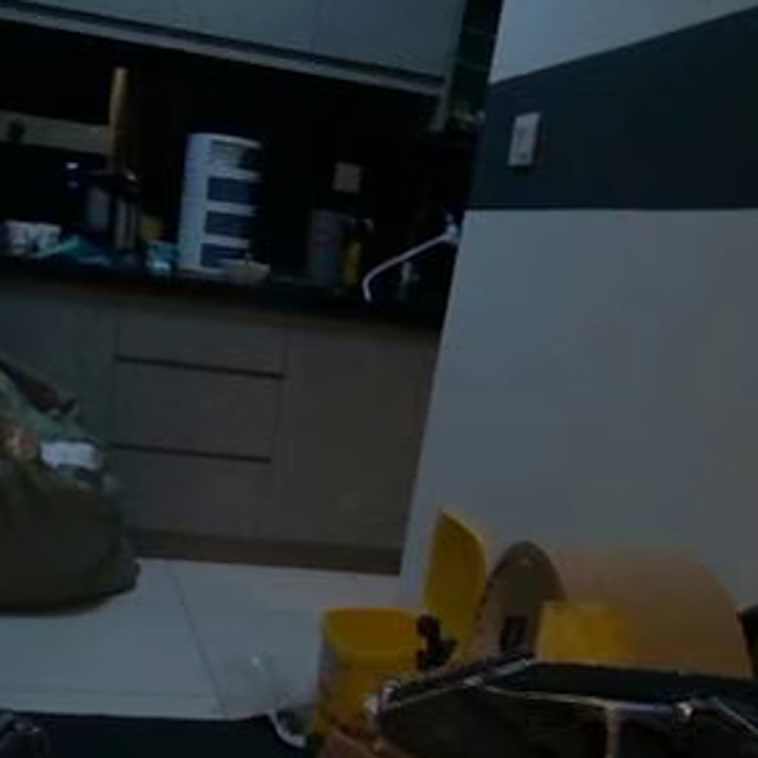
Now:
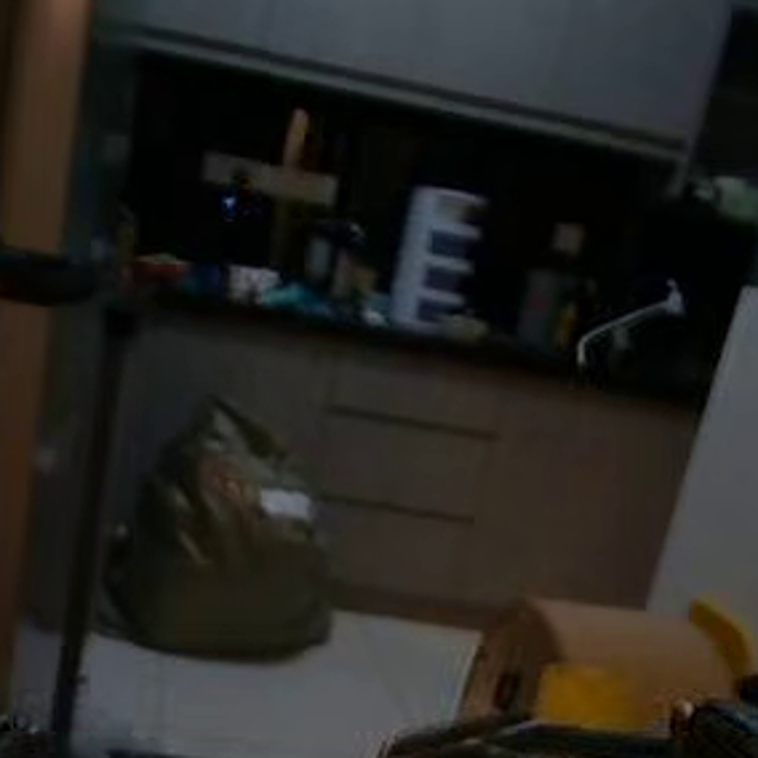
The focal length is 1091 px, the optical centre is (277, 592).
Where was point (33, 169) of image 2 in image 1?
out of view
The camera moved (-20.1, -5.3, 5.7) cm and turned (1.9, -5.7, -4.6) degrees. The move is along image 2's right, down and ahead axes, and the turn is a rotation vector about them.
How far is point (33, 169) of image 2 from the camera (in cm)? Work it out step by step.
Same point in image 1: out of view, so can't triangulate
Depth by eye ≈ 85.7 cm
